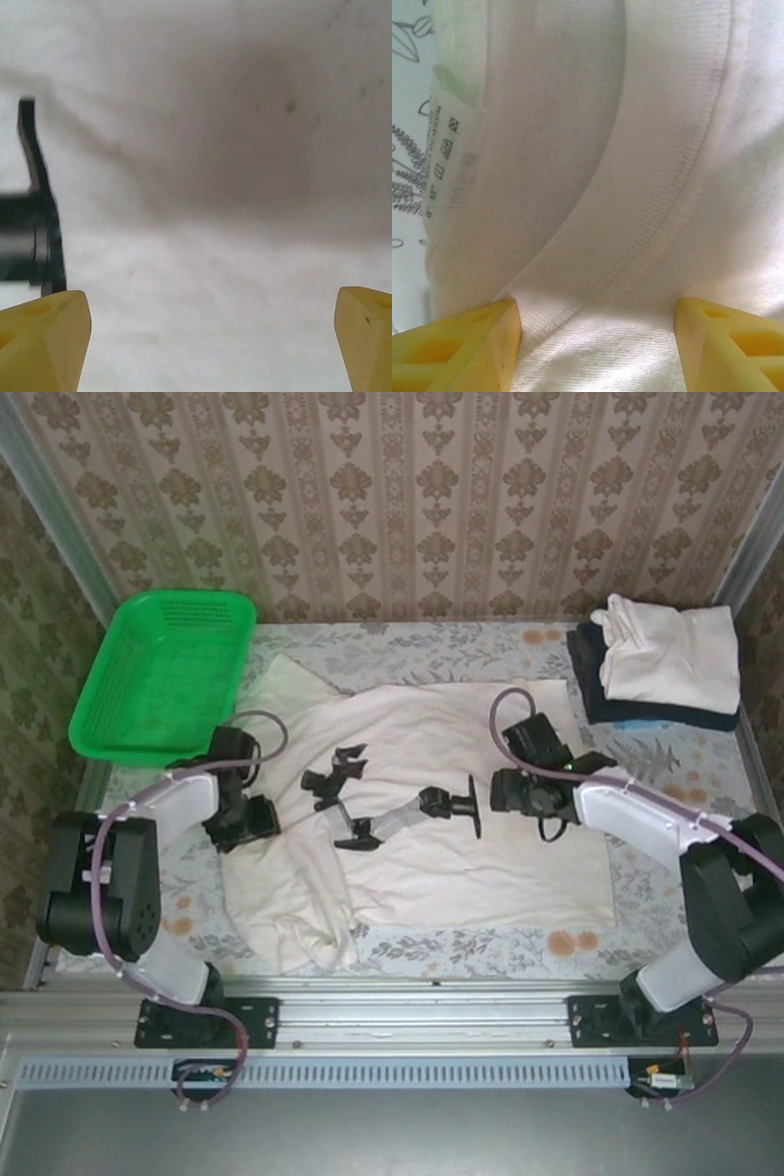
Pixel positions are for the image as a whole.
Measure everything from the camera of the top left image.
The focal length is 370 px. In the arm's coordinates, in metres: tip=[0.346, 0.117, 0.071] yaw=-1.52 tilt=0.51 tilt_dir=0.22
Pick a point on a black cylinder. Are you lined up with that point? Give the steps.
Black cylinder: at (9, 241)
Going straight down, the gripper lands at: (224, 261)
Gap right in the picture ≈ -0.094 m
Gap up in the picture ≈ 0.009 m
Picture right, in the arm's axes = (cos(yaw), sin(yaw)) = (cos(-1.52), sin(-1.52)) = (0.051, -0.999)
Picture up, in the arm's axes = (-sin(yaw), cos(yaw)) = (0.999, 0.051)
Move = gap right × picture right + gap up × picture up = -0.094 × (0.051, -0.999) + 0.009 × (0.999, 0.051) = (0.004, 0.094) m
Goal = tip + move = (0.346, 0.117) + (0.004, 0.094) = (0.350, 0.211) m
Distance to move = √(0.004² + 0.094²) = 0.094 m
Lined up (within 0.02 m)? 0.094 ≥ 0.02, so no
